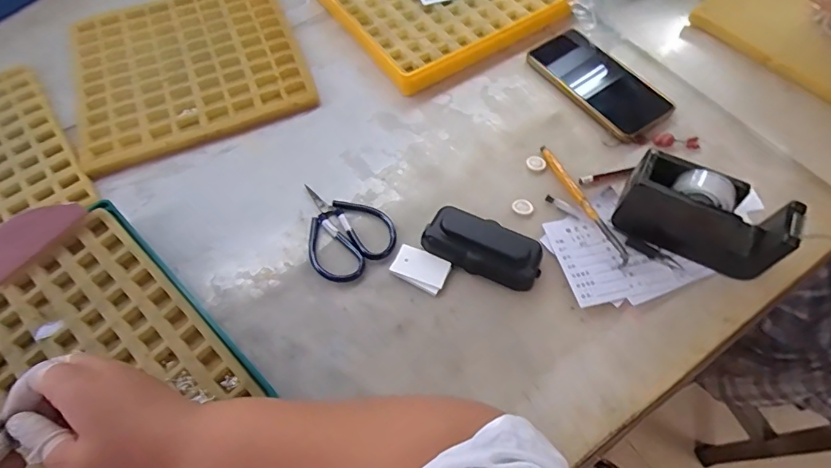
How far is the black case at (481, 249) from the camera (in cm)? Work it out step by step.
Edges: (429, 223), (540, 274)
Physical size across the line of sight ≈ 11.2 cm
Size in pixels = √((540 - 429)² + (274 - 223)²) = 122 px
Focal length ≈ 480 px
Distance = focal length · physical size / size in pixels = 480 · 11.2 / 122 = 44.1 cm
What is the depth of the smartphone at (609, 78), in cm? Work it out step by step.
Edges: (547, 40), (652, 127)
Physical size across the line of sight ≈ 15.6 cm
Size in pixels = √((652 - 547)² + (127 - 40)²) = 136 px
Distance = focal length · physical size / size in pixels = 480 · 15.6 / 136 = 55.1 cm
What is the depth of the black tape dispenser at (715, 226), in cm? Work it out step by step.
Edges: (625, 185), (797, 248)
Physical size across the line of sight ≈ 16.3 cm
Size in pixels = √((797 - 625)² + (248 - 185)²) = 183 px
Distance = focal length · physical size / size in pixels = 480 · 16.3 / 183 = 42.8 cm
